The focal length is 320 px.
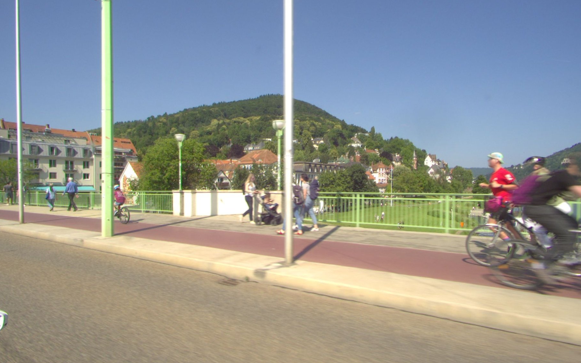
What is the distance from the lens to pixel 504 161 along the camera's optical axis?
5753mm

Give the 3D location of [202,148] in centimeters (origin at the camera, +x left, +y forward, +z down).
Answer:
(1540, 5478, -545)

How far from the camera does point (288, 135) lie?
560 cm

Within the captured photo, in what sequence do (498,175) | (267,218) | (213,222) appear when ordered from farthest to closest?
1. (213,222)
2. (267,218)
3. (498,175)

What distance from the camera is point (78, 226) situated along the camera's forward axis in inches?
414

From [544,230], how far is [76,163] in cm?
8440

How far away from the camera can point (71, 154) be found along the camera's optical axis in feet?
233

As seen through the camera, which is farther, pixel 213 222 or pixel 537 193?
pixel 213 222

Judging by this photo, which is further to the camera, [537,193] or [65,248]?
[65,248]

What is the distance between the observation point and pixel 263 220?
1053 cm

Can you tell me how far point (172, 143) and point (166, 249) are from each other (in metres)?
45.2

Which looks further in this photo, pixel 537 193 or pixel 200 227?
pixel 200 227

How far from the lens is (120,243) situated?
25.1ft

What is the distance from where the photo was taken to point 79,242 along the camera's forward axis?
8.38m

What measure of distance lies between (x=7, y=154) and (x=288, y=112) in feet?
261

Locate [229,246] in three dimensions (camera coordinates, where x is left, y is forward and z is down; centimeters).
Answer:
(138, 708, 141)

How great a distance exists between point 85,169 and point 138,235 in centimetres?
7649

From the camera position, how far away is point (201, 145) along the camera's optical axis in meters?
55.8

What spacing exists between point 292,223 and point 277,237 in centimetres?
256

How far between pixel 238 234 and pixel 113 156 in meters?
4.13

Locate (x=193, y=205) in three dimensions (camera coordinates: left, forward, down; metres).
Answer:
(4.18, 13.45, 1.00)

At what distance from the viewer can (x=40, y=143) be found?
217 ft

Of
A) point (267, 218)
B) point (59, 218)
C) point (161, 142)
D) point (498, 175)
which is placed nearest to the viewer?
point (498, 175)
